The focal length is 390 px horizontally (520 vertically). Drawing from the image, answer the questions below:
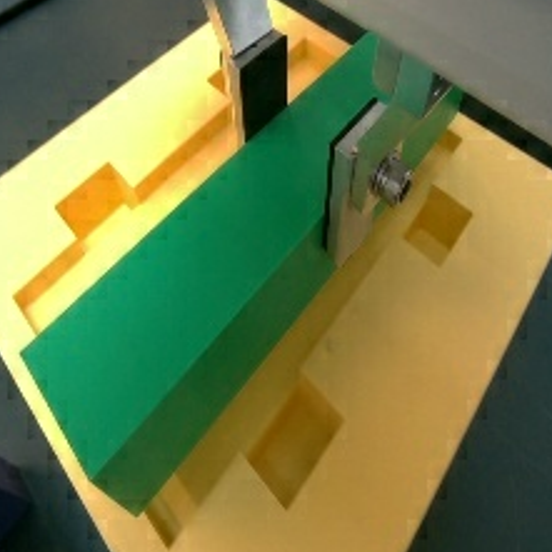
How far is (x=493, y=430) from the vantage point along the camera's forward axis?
0.19m

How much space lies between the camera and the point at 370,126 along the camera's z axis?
0.347 feet

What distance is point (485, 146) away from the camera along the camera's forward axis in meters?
0.20

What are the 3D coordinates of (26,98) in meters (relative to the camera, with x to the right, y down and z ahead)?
(-0.206, -0.110, 0.321)

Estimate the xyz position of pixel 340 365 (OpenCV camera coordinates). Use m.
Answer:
(0.026, 0.027, 0.154)

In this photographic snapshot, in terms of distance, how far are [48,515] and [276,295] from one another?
0.490ft

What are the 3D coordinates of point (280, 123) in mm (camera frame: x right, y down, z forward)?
(2, -42, 143)

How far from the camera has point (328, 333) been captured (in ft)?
0.53

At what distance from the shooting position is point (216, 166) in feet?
0.72

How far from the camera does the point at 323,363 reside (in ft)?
0.51

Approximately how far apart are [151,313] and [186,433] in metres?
0.03

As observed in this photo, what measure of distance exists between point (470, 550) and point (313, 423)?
86 millimetres

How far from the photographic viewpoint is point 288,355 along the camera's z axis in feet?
0.53

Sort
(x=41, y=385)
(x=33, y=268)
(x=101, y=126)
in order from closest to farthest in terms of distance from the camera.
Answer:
(x=41, y=385) → (x=33, y=268) → (x=101, y=126)

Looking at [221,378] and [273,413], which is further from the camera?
[273,413]

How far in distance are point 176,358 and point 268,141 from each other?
0.223ft

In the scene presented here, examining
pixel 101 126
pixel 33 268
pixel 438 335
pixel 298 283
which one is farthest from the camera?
pixel 101 126

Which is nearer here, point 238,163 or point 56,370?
point 56,370

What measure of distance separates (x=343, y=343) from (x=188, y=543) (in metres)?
0.08

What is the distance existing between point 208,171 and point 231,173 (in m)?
0.09

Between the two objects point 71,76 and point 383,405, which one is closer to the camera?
point 383,405

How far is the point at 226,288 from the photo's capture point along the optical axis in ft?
0.37

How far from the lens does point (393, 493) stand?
133 millimetres
